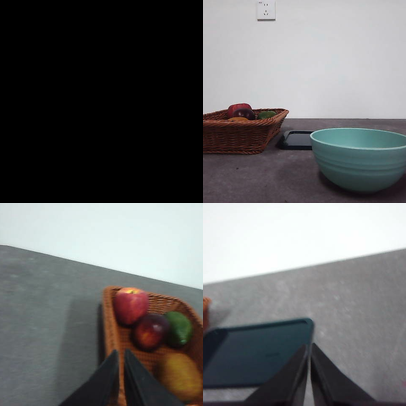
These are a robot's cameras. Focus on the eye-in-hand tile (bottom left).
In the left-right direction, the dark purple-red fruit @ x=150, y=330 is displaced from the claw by 4.6 cm to the right.
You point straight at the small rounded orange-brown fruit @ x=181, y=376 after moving 7.6 cm to the right and 11.5 cm down.
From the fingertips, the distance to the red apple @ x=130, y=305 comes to 27.1 cm.
